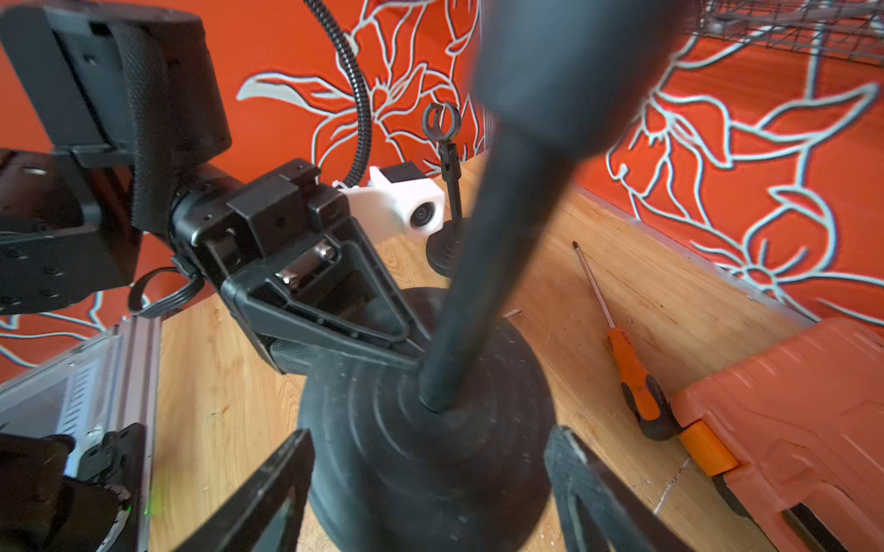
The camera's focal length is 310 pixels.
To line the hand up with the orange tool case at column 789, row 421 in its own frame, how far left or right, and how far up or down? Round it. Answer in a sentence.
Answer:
The in-plane displacement from the gripper axis to the orange tool case at column 789, row 421 amounts to 29 cm to the right and 13 cm down.
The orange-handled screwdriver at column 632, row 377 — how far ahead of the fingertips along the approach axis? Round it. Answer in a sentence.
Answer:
The gripper's remaining advance to be level with the orange-handled screwdriver at column 632, row 377 is 18 cm.
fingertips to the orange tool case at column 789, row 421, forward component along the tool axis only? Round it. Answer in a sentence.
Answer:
The approach depth from the fingertips to the orange tool case at column 789, row 421 is about 11 cm.
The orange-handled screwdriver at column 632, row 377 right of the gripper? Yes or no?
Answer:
Yes.
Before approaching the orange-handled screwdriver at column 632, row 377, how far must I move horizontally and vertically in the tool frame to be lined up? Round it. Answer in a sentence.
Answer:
The sideways and vertical offset from the gripper's axis to the orange-handled screwdriver at column 632, row 377 is 20 cm to the right and 15 cm down.
